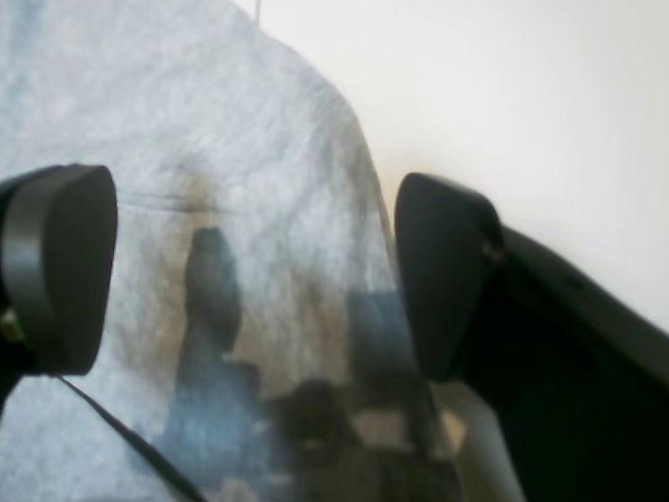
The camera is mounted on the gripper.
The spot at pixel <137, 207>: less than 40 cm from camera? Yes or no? yes
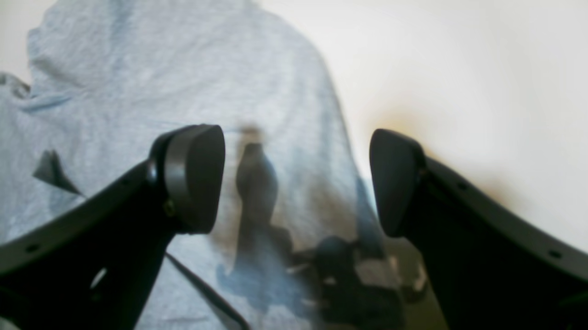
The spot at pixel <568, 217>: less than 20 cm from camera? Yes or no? yes
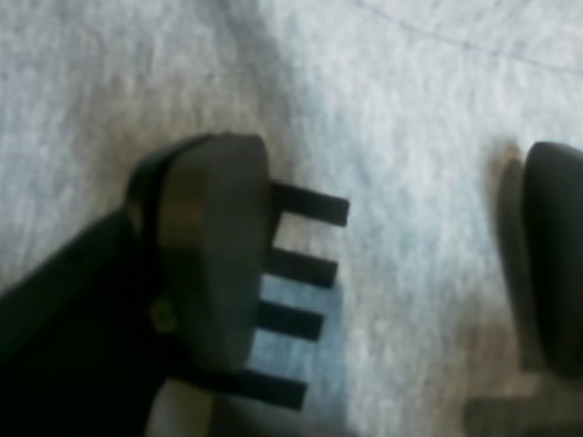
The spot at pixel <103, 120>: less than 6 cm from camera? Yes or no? no
